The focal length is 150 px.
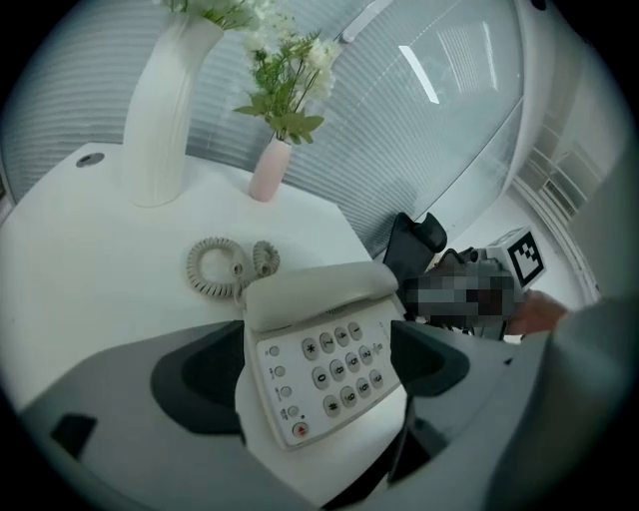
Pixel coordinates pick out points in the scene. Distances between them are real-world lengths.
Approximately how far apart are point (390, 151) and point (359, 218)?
0.360 m

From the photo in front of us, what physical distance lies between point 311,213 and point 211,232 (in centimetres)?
24.9

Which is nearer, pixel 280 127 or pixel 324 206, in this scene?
pixel 280 127

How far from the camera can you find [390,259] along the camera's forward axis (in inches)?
32.24

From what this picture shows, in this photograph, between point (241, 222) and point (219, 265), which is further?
point (241, 222)

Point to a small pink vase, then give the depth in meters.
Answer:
[268, 171], 0.249 meters

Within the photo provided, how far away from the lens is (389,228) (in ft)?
3.215

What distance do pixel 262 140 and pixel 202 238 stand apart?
31.5 cm

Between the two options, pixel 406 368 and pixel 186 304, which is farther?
pixel 186 304

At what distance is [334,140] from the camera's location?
39.4 centimetres

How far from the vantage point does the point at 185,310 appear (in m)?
0.117

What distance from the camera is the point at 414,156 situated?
0.532 m

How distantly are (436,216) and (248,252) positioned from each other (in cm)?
145.8

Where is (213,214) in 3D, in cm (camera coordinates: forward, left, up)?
(20.3, 16.7, 6.2)

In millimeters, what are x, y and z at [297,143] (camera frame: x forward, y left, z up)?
(232, 40, 198)

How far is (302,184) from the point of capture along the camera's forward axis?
1.592ft

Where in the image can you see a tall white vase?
(165, 121)

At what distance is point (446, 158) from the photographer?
23.36 inches

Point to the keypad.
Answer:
[329,364]

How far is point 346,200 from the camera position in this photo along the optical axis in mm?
630
